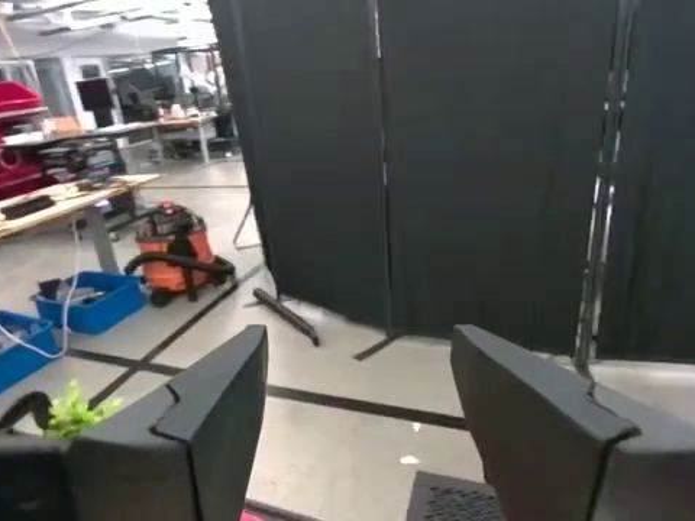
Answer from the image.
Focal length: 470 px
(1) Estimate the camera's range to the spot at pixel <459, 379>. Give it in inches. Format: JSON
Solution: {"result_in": 4.1}
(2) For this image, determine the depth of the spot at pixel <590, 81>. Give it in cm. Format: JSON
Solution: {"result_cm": 161.1}
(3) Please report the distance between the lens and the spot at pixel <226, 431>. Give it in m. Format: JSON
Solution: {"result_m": 0.071}
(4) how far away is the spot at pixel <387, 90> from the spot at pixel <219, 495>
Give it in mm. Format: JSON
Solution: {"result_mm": 2067}
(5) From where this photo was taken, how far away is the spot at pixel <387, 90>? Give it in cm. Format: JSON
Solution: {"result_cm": 198.6}
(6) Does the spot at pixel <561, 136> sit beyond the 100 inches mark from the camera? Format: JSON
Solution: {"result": false}
